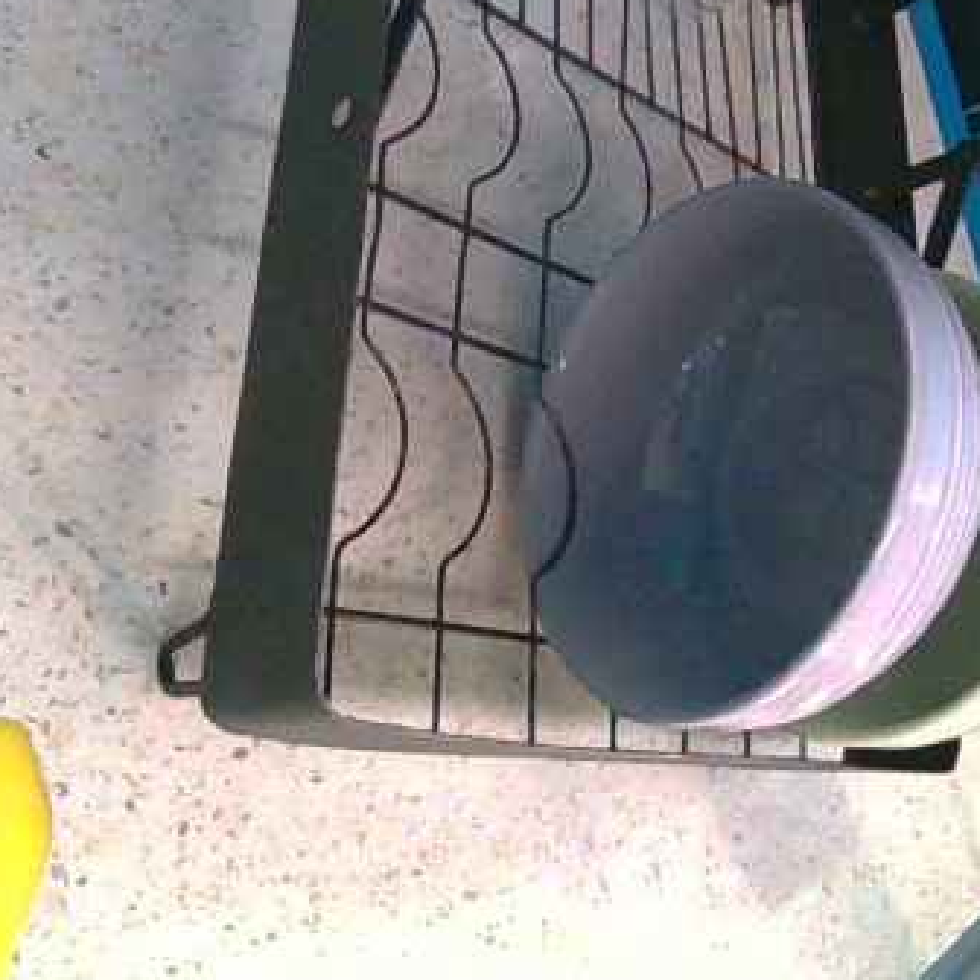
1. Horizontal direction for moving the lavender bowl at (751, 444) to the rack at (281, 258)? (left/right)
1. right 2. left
2
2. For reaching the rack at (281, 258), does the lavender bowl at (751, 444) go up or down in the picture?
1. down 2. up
2
